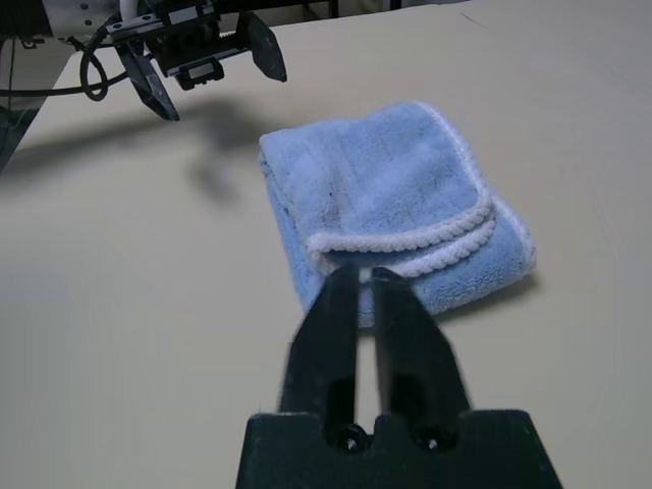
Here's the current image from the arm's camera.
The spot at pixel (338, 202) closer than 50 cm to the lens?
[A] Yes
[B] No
[A] Yes
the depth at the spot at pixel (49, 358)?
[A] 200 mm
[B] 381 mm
[A] 200 mm
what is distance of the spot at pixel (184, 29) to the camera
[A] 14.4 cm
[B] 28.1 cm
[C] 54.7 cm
[B] 28.1 cm
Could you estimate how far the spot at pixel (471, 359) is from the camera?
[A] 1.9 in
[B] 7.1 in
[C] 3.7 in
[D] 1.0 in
[B] 7.1 in
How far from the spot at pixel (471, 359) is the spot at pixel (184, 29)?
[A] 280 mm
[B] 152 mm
[A] 280 mm
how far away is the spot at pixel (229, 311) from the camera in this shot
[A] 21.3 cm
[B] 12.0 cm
[A] 21.3 cm
